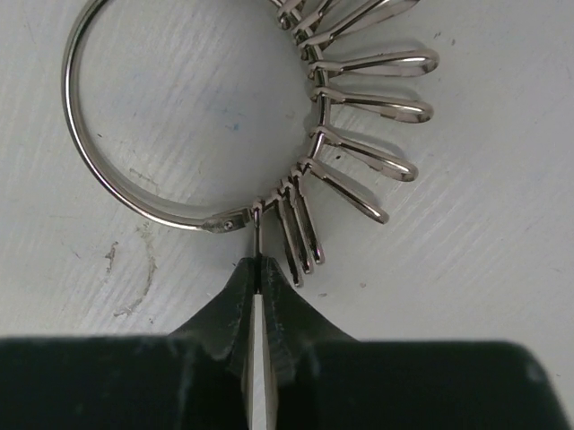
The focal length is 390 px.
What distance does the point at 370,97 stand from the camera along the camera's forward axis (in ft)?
0.410

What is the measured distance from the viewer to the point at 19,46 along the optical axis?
110mm

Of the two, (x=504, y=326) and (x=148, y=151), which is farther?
(x=504, y=326)

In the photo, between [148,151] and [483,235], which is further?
[483,235]

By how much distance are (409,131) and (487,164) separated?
0.106 feet

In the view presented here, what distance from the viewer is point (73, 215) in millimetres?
136

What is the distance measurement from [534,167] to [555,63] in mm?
35

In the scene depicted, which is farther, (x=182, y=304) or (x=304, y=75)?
(x=182, y=304)

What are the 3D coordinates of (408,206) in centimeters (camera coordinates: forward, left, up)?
(14.6, -4.5, 0.3)

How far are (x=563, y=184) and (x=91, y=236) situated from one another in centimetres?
17.5

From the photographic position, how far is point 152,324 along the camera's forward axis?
0.527 feet

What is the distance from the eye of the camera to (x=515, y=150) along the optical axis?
0.140 meters

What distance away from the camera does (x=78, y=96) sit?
11.8cm

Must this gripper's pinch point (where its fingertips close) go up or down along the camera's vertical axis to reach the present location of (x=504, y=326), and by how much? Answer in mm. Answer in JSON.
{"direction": "down", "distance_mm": 31}

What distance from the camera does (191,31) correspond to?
4.45 inches

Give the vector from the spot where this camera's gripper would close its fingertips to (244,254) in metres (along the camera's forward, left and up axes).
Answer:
(0.000, 0.005, 0.004)

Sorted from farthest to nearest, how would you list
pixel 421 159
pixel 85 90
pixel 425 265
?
pixel 425 265 > pixel 421 159 > pixel 85 90

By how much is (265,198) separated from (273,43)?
51 mm

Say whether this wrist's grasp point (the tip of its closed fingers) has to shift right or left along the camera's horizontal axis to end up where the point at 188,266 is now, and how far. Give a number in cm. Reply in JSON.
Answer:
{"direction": "left", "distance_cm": 2.7}

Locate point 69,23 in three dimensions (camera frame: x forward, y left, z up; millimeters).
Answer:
(109, 64, 56)

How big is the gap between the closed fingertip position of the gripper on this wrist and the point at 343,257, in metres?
0.033

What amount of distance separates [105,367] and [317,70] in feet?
0.353

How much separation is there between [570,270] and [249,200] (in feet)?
0.446

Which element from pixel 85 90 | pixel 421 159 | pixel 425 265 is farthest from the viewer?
pixel 425 265

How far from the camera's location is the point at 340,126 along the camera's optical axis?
0.130 m

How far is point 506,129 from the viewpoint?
136 mm

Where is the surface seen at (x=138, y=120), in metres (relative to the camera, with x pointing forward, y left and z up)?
(0.123, 0.048, 0.031)
